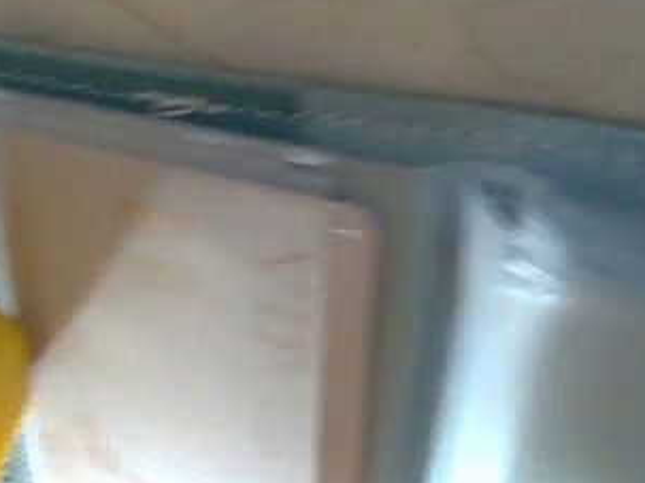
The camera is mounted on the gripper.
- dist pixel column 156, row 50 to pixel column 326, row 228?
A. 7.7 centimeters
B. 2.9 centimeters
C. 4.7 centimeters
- B. 2.9 centimeters
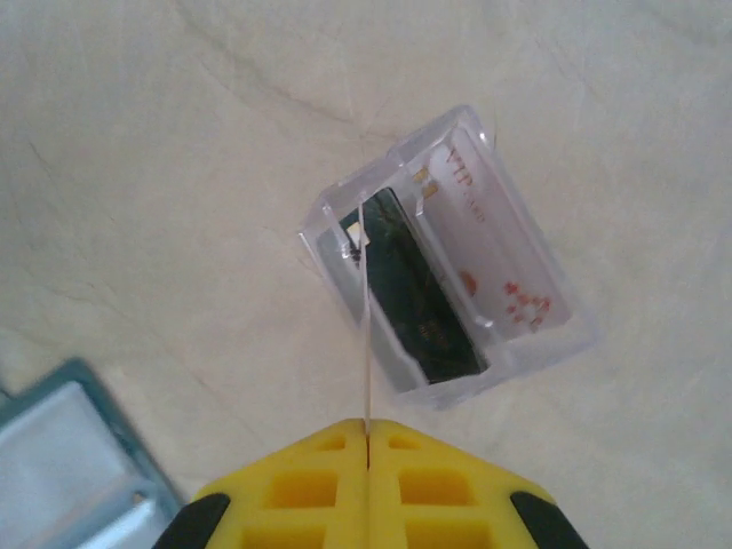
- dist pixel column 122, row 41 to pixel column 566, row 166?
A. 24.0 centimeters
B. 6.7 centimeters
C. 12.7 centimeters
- A. 24.0 centimeters
